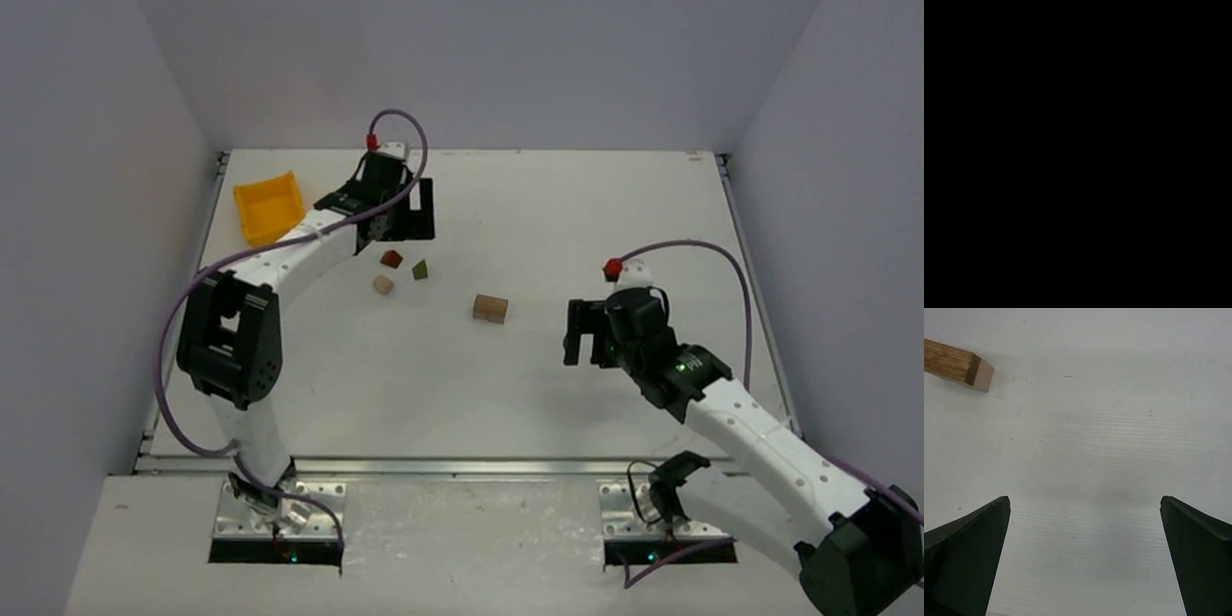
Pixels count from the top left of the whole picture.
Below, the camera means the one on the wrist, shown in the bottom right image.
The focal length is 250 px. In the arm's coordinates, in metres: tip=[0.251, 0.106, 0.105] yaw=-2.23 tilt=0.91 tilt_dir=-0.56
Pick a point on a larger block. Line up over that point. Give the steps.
Larger block: pixel (953, 365)
Spot straight below the gripper: (1101, 486)
Offset right in the picture ≈ -0.138 m
Offset up in the picture ≈ 0.117 m
Picture right, in the arm's axes = (cos(yaw), sin(yaw)) = (cos(-2.23), sin(-2.23)) = (-0.612, -0.790)
Picture up, in the arm's axes = (-sin(yaw), cos(yaw)) = (0.790, -0.612)
Move = offset right × picture right + offset up × picture up = -0.138 × (-0.612, -0.790) + 0.117 × (0.790, -0.612) = (0.177, 0.037) m
Target = tip + move = (0.251, 0.106) + (0.177, 0.037) = (0.428, 0.143) m
Distance to move = √(0.177² + 0.037²) = 0.181 m
Lined up already (within 0.02 m)? 0.181 ≥ 0.02, so no
